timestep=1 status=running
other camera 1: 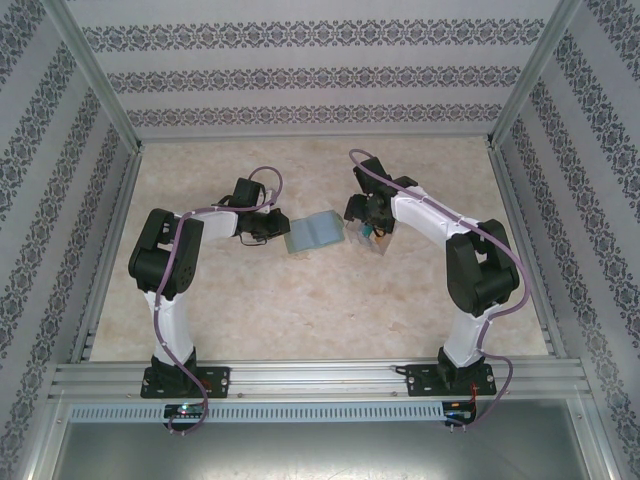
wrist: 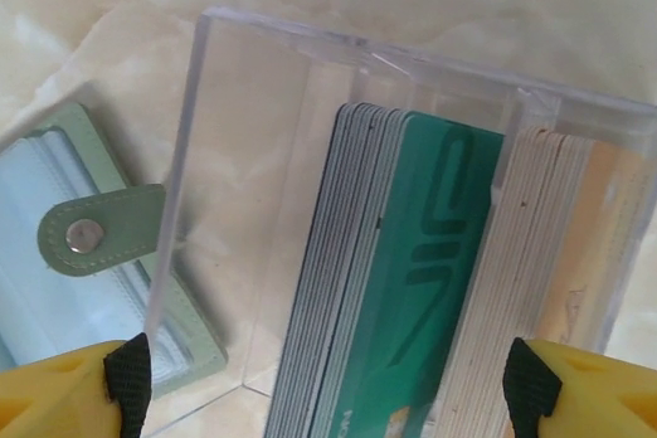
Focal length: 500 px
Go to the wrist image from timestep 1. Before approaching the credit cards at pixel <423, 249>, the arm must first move 2.1 cm right and 1.2 cm up.
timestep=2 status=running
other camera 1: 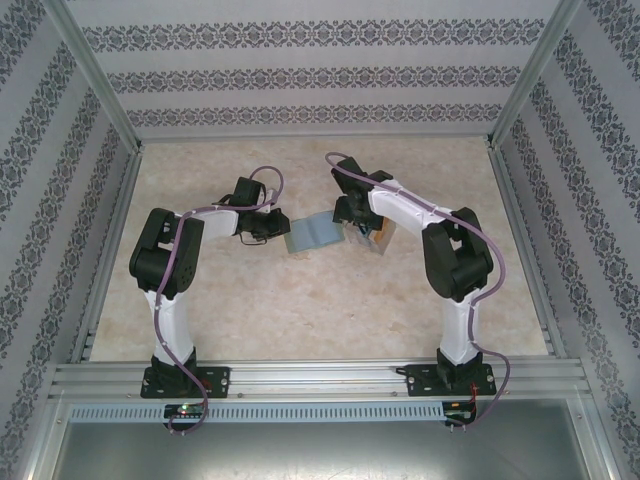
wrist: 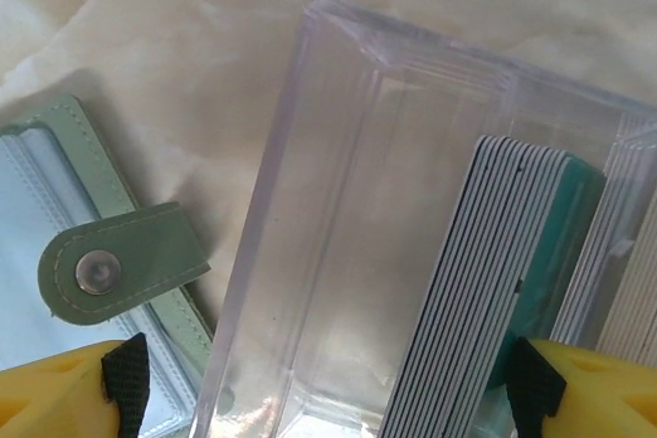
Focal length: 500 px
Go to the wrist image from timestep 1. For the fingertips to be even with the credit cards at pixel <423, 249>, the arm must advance 2.1 cm.
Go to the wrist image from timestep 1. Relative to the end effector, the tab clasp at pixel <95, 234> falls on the left.
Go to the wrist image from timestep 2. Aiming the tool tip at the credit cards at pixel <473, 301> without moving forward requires 2.5 cm right and 1.7 cm up.
